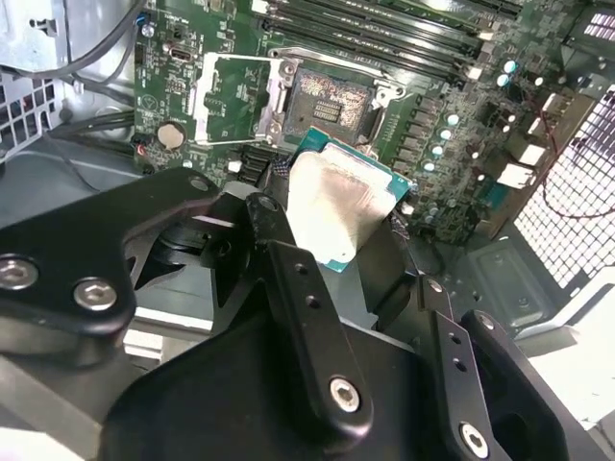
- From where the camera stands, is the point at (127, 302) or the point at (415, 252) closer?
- the point at (127, 302)
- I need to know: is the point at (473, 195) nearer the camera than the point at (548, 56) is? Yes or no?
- no
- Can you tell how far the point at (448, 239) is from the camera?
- 35.6 cm
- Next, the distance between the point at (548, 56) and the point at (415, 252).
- 17.5 cm
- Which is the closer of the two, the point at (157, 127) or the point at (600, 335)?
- the point at (600, 335)
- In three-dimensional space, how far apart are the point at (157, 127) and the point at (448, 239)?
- 27.2 cm
